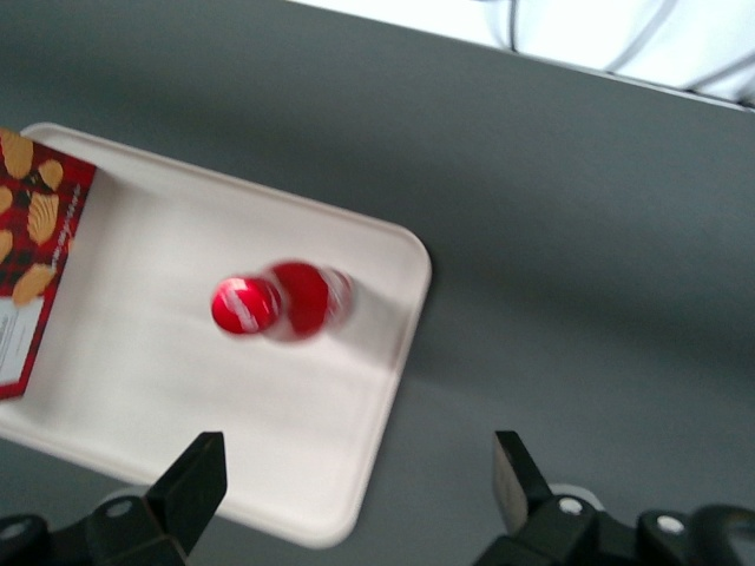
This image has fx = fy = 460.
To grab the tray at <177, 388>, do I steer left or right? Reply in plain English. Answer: left
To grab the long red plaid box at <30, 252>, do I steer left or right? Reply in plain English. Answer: left
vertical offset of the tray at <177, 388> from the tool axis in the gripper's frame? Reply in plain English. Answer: It's 6.5 cm down.
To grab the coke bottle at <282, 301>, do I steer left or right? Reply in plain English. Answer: left
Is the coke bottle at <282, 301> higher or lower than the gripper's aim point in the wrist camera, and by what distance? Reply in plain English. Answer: Jog 3.5 cm up.
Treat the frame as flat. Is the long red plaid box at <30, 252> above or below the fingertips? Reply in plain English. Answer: In the frame, the long red plaid box at <30, 252> is above the fingertips.
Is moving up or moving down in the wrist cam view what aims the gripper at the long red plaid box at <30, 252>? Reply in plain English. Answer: Nudge it up.
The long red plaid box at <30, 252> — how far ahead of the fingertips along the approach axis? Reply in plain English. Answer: 20.2 cm or so.
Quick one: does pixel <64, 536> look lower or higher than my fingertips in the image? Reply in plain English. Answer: In the image, pixel <64, 536> appears lower than the fingertips.
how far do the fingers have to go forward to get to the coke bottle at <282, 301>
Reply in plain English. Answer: Close to 7.7 cm.
